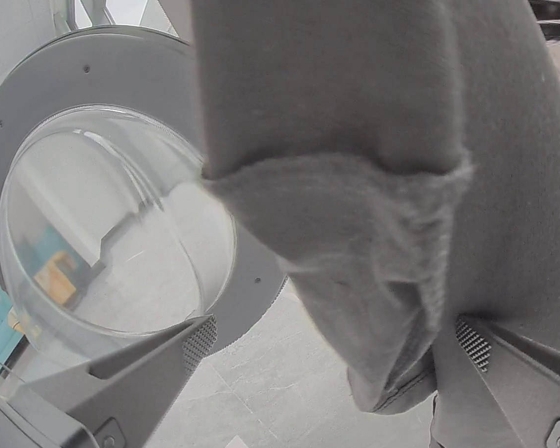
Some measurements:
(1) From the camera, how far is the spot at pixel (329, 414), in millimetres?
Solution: 427 millimetres
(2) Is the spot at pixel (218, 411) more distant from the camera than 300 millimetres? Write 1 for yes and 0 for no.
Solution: 1
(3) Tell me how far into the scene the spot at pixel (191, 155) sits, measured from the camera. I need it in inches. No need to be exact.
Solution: 10 inches
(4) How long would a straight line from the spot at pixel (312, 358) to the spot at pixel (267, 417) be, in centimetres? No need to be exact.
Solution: 16 centimetres
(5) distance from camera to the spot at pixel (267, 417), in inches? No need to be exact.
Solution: 19 inches
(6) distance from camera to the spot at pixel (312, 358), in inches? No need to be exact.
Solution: 21 inches
